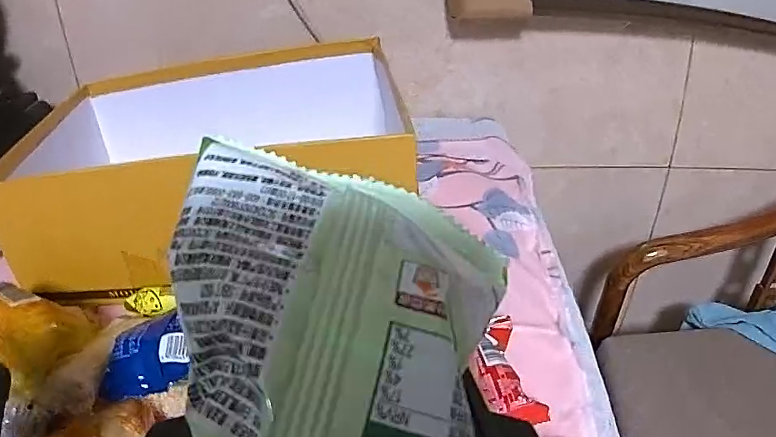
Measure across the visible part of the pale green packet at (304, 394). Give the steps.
Physical span ≈ 5.1 cm
Opposite edges: (189, 390), (466, 400)
Apparent span = √((466 − 189)² + (400 − 390)²) = 277 px
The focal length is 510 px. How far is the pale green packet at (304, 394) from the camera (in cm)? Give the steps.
Depth = focal length × physical span / apparent span = 510 × 5.1 / 277 = 9.4 cm
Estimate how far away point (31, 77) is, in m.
0.574
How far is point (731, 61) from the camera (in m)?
0.504
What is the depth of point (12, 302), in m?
0.270
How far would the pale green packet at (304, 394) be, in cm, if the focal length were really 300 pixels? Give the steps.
Depth = focal length × physical span / apparent span = 300 × 5.1 / 277 = 5.5 cm
